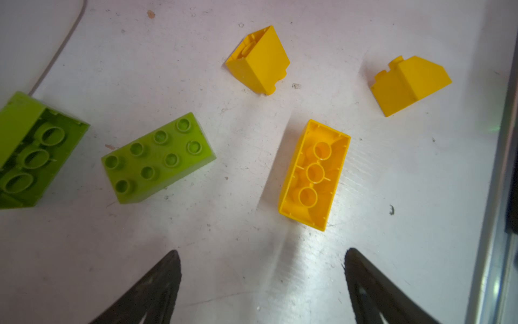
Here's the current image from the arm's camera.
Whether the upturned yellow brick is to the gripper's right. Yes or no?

yes

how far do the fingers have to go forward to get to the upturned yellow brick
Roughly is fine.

0.05 metres

